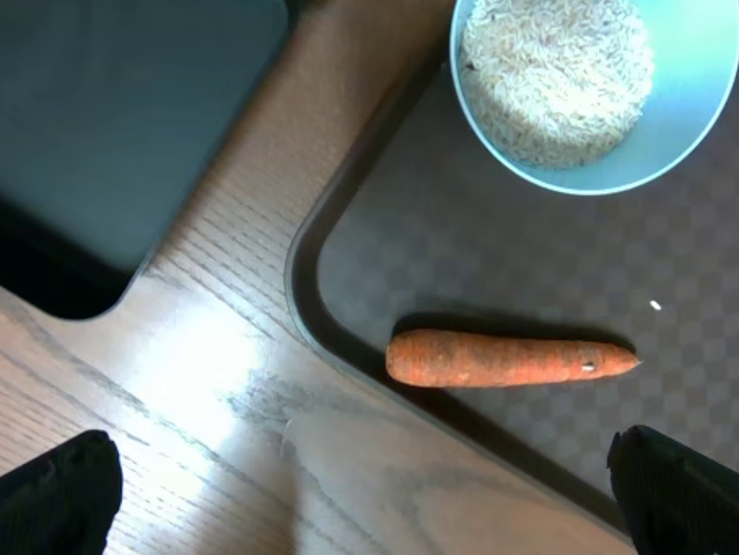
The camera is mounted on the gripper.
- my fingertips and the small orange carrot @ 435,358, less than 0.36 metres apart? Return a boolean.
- True
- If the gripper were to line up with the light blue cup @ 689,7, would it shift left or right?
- In this image, the light blue cup @ 689,7 sits on the gripper's right.
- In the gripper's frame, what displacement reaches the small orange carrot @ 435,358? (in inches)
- The hand-frame displacement from the fingertips to the small orange carrot @ 435,358 is 1.4 inches to the right, 3.0 inches down and 5.4 inches forward.
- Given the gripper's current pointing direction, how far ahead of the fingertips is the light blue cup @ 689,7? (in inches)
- Looking down the gripper's axis, the fingertips are behind the light blue cup @ 689,7 by 7.2 inches.
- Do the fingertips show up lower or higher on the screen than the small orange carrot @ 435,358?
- In the picture, the fingertips appear lower than the small orange carrot @ 435,358.
